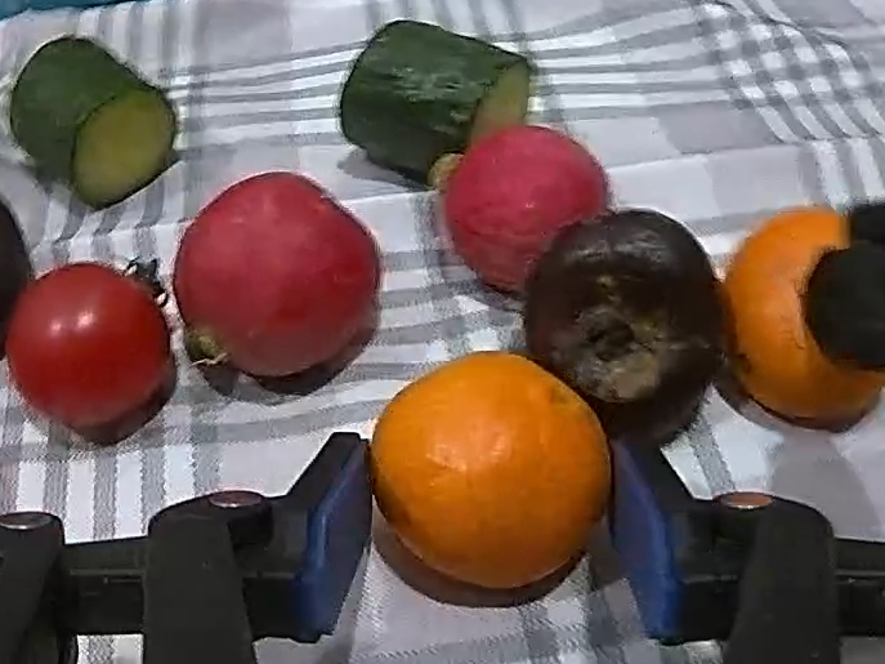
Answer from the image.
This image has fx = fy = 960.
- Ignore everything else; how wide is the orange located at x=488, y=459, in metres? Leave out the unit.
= 0.036
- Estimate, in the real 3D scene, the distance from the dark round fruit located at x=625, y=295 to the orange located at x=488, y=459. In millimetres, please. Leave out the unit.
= 55
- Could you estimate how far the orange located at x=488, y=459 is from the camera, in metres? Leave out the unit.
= 0.133
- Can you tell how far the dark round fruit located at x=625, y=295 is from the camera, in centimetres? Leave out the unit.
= 17.7
